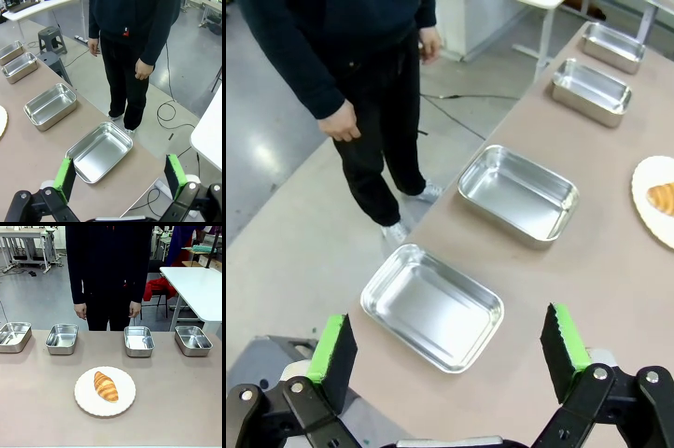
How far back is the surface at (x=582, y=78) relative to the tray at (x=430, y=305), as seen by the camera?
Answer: 22.5 cm
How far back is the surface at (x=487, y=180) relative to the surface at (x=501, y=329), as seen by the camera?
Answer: 12.0 cm
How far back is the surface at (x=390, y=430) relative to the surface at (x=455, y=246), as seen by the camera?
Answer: 62.5 cm
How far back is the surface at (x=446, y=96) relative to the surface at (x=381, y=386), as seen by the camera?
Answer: 152.8 cm
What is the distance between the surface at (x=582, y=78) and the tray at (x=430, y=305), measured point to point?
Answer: 64.0 cm
